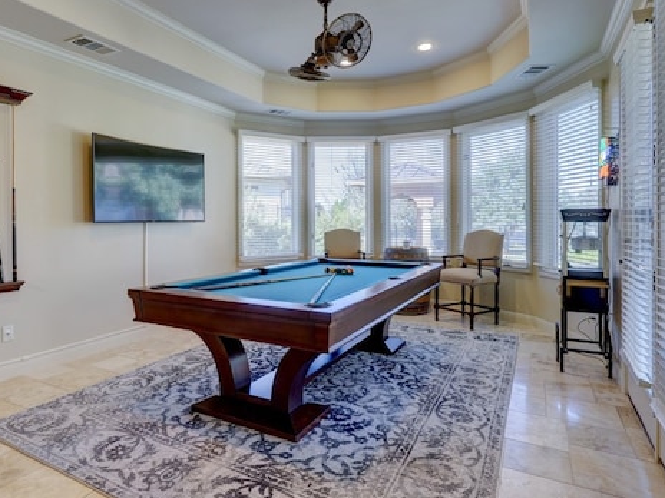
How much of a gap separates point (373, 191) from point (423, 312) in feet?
6.10

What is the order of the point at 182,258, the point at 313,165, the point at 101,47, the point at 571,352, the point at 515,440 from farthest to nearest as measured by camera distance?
the point at 313,165 → the point at 182,258 → the point at 571,352 → the point at 101,47 → the point at 515,440

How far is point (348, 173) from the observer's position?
6.16 m

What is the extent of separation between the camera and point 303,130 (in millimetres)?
6050

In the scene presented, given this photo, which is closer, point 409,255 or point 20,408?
point 20,408

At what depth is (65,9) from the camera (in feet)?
9.25

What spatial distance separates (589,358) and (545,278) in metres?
1.11

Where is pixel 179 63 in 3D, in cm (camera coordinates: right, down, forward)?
(-146, -178, 383)

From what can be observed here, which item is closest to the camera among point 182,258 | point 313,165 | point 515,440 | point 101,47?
point 515,440

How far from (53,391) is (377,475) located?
236 centimetres

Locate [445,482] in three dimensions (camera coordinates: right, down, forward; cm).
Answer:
(51, 108, 207)

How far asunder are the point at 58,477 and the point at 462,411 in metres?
2.28

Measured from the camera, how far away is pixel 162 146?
4.42 meters

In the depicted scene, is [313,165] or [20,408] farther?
[313,165]

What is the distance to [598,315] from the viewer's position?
3.72 metres

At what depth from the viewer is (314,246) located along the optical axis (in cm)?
614

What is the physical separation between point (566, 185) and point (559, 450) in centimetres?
292

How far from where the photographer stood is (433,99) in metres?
5.24

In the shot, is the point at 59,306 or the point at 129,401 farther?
the point at 59,306

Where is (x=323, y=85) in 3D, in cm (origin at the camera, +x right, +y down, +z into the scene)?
(-14, -219, 549)

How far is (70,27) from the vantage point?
2.93 meters

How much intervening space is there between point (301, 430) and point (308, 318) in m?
0.86

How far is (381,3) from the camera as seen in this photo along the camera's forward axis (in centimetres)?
347
